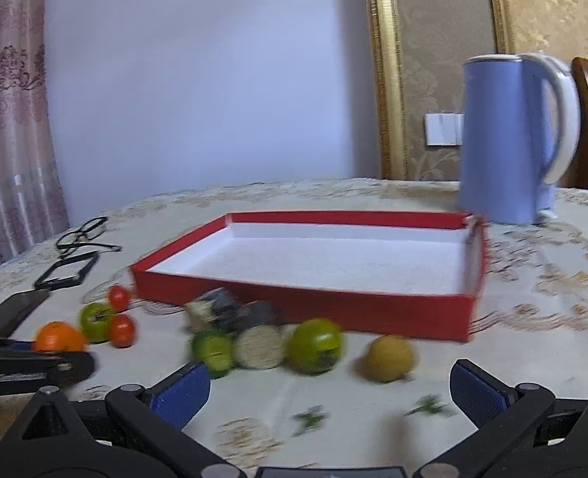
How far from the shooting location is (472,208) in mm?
489

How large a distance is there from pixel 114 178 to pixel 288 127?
0.677 metres

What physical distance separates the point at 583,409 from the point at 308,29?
118.3 cm

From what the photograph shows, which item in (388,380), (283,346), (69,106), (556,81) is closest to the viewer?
(388,380)

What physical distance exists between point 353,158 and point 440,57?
41.1 centimetres

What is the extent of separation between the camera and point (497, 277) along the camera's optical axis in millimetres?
302

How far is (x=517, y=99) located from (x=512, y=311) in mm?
310

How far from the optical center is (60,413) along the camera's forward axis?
0.067 m

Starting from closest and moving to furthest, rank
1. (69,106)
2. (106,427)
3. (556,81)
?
(106,427) < (556,81) < (69,106)

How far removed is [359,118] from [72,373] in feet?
3.482

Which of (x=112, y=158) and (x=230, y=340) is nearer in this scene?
(x=230, y=340)

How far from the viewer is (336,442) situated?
0.165 meters

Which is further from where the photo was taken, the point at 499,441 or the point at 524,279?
the point at 524,279

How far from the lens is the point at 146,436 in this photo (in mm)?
65

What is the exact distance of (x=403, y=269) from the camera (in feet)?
1.137

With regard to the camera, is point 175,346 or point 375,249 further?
point 375,249

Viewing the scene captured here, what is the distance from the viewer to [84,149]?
126.2 cm

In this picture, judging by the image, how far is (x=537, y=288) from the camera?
274mm

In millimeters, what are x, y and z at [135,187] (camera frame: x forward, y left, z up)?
(1275, 582, 196)

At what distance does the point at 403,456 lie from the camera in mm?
148

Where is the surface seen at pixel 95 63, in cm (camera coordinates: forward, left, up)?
(115.2, 75.5, 67.2)

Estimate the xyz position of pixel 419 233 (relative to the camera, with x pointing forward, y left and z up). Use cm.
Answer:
(40.3, -14.0, 0.8)

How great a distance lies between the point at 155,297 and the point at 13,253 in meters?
1.212
